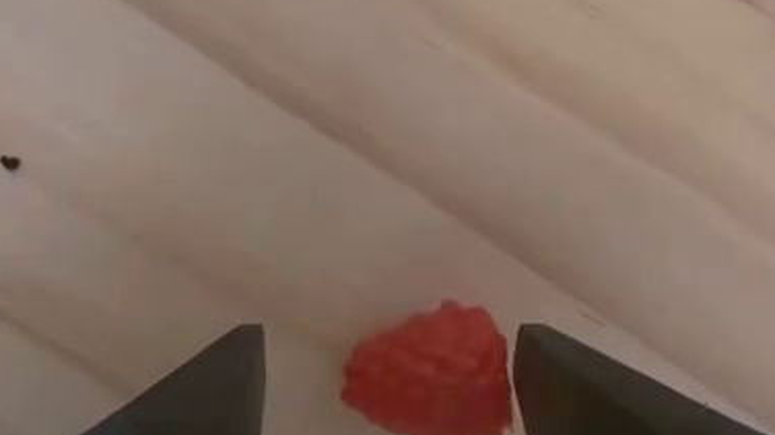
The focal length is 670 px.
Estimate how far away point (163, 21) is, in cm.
11.2
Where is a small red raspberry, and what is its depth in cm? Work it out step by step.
Location: (433, 378)
Endpoints: (344, 386), (506, 371)
Size in the image = √((506 − 344)² + (386 − 371)²) = 163 px
Actual size ≈ 2.7 cm
Distance from the camera = focal length × actual size ÷ size in the image = 670 × 2.7 ÷ 163 = 11.1 cm
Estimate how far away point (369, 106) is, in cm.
11.7
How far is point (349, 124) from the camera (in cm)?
11.7
